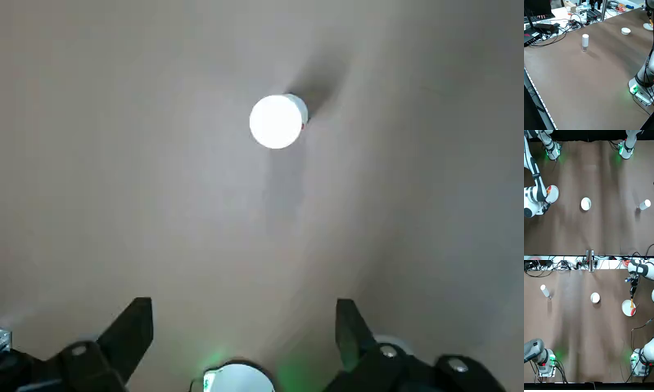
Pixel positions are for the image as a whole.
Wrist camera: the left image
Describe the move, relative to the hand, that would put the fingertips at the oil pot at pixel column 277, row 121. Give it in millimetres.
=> Right: 21mm, up: 114mm, forward: 221mm
